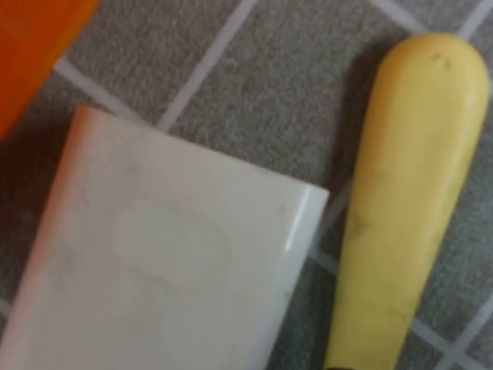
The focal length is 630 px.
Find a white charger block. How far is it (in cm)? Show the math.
Position in the image: (162, 281)
Opposite edges: (33, 246), (277, 329)
Size in pixels = √((277 − 33)² + (329 − 246)²) = 258 px
Actual size ≈ 4.3 cm
Distance from the camera = focal length × actual size ÷ size in pixels = 630 × 4.3 ÷ 258 = 10.5 cm
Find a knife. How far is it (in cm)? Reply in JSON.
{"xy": [401, 208], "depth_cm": 12.1}
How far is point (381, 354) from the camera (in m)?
0.127
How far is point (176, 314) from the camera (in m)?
0.105
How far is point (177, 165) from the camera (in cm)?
10.2
